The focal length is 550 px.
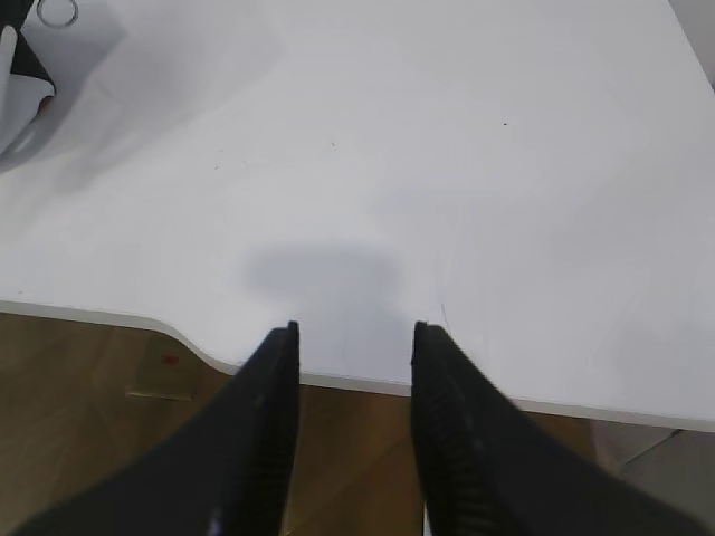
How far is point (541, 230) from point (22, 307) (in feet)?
1.193

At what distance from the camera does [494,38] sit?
1.856ft

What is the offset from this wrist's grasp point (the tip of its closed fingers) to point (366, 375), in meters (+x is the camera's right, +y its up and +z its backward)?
(0.005, -0.054, -0.219)

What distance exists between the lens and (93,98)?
0.464m

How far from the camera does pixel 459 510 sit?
3.10 inches

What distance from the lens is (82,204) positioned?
39.8cm

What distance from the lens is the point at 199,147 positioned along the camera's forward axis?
44.1cm

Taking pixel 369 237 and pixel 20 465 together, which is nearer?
pixel 369 237

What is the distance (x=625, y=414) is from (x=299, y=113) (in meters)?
0.337

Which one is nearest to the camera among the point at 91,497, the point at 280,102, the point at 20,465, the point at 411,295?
the point at 91,497

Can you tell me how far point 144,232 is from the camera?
0.388 metres

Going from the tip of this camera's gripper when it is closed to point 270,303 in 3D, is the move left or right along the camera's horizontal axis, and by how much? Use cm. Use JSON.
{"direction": "left", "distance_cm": 5.8}

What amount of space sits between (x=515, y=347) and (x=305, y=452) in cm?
82.3

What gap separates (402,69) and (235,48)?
0.525 ft

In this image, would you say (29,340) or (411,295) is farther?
(29,340)

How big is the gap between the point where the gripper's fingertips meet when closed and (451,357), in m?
0.028

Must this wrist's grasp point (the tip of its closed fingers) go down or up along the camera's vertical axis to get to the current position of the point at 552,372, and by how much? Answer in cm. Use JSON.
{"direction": "down", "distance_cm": 5.4}

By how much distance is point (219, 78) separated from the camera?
49.4 cm

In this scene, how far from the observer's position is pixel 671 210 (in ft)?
1.461

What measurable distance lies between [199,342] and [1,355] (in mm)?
1038

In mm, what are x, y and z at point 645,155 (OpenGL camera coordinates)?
(248, 80, -480)

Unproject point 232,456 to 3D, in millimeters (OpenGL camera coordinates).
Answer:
(-17, -27, -72)

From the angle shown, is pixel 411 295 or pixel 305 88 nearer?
pixel 411 295

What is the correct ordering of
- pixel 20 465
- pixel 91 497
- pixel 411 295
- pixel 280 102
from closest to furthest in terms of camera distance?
pixel 91 497, pixel 411 295, pixel 280 102, pixel 20 465

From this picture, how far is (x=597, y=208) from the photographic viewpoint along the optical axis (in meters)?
0.438

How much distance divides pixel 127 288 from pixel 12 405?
0.946 m

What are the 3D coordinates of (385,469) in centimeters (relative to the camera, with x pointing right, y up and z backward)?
(5.0, -43.4, -107.8)
